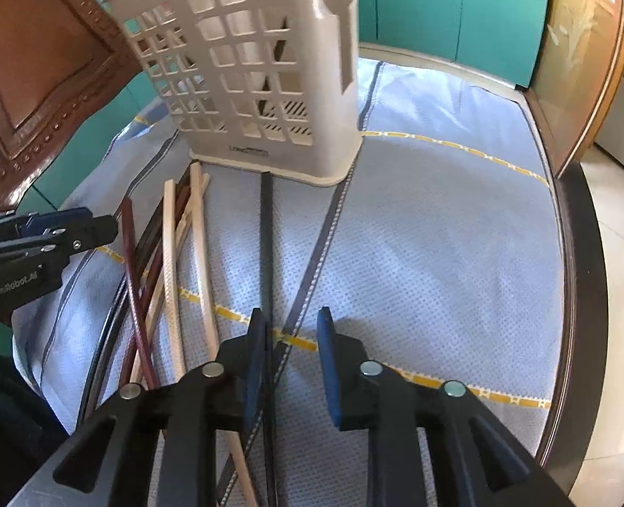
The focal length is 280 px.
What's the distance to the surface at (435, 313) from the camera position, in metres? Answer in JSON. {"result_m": 0.128}
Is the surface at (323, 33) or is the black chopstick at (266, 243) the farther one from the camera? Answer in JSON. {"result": "black chopstick at (266, 243)"}
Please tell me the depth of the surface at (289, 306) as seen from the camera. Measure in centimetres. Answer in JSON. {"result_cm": 14.0}
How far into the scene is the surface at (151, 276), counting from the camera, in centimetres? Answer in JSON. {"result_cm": 15.3}
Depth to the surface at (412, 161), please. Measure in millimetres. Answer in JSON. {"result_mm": 179}
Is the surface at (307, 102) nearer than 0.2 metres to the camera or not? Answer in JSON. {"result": true}
